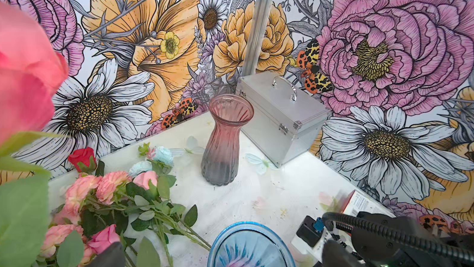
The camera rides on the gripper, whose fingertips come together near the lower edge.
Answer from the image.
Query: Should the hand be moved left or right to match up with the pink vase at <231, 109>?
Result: right
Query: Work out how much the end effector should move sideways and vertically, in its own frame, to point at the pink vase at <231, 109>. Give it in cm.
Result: 1.1 to the right and 5.7 down
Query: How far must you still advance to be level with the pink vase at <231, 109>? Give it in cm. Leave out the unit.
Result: 36.1
